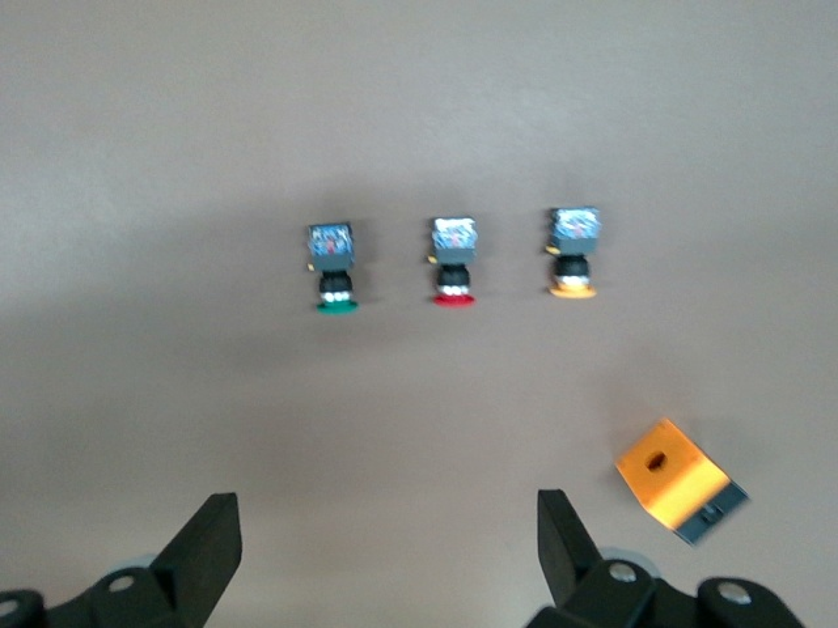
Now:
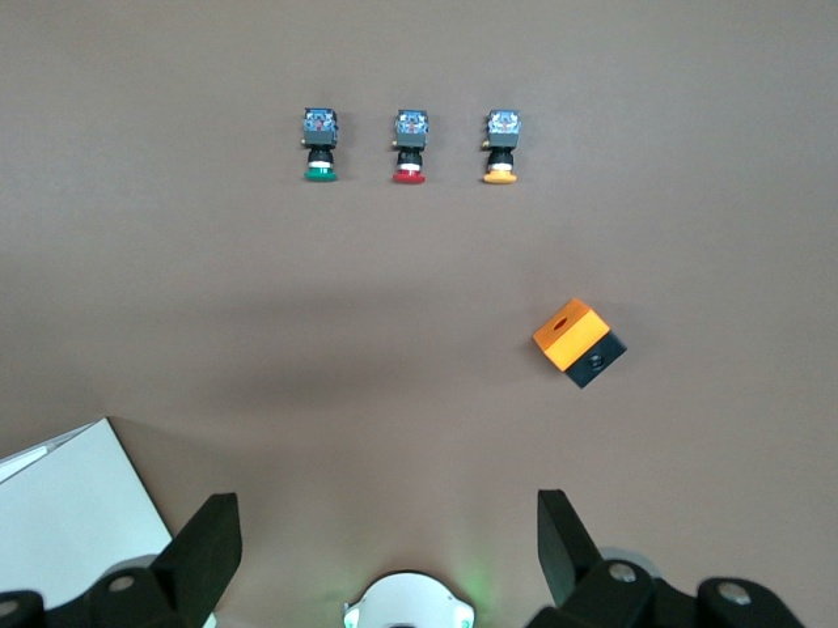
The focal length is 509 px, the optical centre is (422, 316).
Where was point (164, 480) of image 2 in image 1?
out of view
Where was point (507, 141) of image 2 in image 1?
[582, 248]
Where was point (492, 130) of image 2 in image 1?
[562, 234]
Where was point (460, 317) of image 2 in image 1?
[525, 451]
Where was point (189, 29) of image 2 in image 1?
[139, 127]
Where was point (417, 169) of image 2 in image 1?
[464, 290]
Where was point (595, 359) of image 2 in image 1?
[710, 513]
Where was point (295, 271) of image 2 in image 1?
[314, 417]
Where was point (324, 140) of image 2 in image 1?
[338, 265]
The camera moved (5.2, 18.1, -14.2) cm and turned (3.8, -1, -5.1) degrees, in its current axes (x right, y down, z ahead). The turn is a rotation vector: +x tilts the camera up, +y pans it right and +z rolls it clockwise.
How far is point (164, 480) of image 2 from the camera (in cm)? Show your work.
Same point in image 1: out of view, so can't triangulate
Estimated depth ≈ 71.2 cm
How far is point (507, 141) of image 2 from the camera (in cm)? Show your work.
Same point in image 1: (582, 248)
Lens distortion: small
Without the rotation = (582, 248) rotated by (-3.8, 1, 5.1) degrees = (595, 297)
Disparity in y = 297 - 141 = 156 px
Pixels from centre = 297 - 316 = -19 px
Depth = (focal length × move down - pixels from centre × move ahead) / disparity = (509 × 18.1 - (-19) × (-14.2)) / 156 = (9212.9 - 269.8) / 156 = 8943.1 / 156 = 57.3 cm
